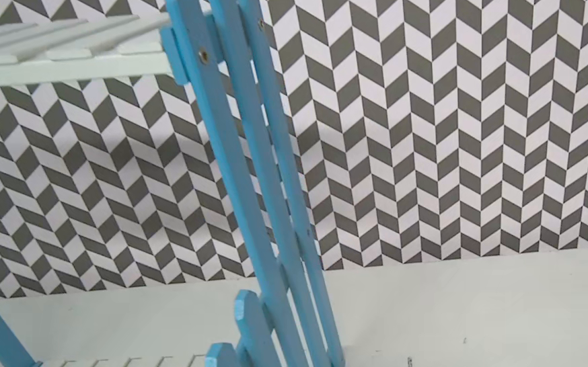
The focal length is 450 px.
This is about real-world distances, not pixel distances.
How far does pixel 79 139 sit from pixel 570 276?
0.548 metres

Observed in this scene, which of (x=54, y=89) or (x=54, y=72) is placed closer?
(x=54, y=72)

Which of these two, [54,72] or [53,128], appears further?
[53,128]

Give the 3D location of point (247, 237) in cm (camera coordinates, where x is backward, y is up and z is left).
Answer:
(-24.3, -2.7, 2.1)

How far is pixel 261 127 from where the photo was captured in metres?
0.271

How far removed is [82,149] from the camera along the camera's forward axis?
1.810 feet

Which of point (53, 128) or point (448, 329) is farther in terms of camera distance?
point (53, 128)

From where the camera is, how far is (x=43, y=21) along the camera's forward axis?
50.4 cm

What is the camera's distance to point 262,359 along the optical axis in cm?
23.5

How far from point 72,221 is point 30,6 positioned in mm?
207

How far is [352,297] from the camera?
49.1 cm

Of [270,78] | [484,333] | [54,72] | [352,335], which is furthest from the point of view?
[352,335]

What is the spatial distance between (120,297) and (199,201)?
0.141 m

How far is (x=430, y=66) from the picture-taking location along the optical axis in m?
0.453

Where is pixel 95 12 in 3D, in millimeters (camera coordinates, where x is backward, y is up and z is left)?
(-492, 137, 168)

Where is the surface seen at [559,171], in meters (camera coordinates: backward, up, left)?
(-0.467, 0.016, -0.300)

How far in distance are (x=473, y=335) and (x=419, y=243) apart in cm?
14.6

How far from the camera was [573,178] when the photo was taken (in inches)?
18.40

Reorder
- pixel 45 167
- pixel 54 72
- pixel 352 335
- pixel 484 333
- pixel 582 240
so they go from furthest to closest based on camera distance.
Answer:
pixel 45 167, pixel 582 240, pixel 352 335, pixel 484 333, pixel 54 72

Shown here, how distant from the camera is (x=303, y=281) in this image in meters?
0.307

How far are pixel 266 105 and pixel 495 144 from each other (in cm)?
29.1

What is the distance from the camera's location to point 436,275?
0.499 m

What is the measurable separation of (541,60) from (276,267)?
0.345 meters
